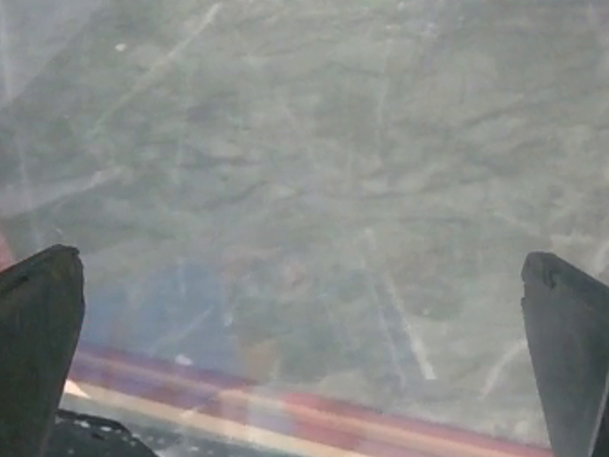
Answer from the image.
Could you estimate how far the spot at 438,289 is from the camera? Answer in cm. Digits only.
28.8
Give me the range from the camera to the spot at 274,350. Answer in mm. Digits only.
355
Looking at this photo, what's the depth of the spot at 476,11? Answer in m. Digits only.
0.205
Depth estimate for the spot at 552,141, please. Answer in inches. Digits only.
8.9
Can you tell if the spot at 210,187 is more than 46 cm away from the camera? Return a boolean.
False
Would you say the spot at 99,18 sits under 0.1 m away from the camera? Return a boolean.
False
